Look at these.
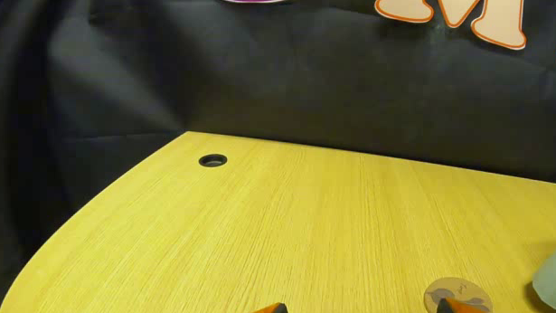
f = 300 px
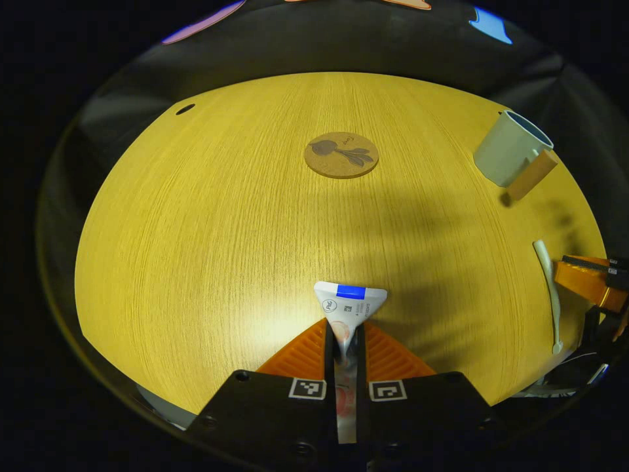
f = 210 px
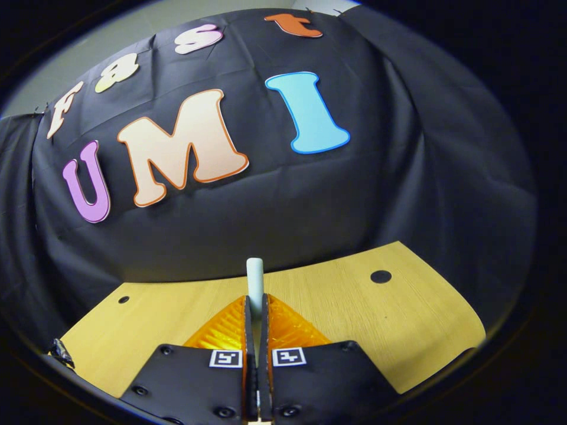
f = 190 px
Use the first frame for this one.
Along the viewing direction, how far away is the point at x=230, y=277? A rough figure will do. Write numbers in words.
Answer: thirty centimetres
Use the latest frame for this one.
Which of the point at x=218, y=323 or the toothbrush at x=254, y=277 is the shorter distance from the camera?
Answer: the point at x=218, y=323
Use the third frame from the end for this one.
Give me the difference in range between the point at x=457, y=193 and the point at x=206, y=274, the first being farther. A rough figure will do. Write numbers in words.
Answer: seventeen centimetres
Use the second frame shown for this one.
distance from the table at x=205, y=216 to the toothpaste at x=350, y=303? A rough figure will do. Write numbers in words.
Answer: seventeen centimetres
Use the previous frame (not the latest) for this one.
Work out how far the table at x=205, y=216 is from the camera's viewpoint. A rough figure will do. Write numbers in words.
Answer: nineteen centimetres
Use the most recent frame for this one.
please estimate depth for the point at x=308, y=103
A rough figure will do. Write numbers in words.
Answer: forty-five centimetres
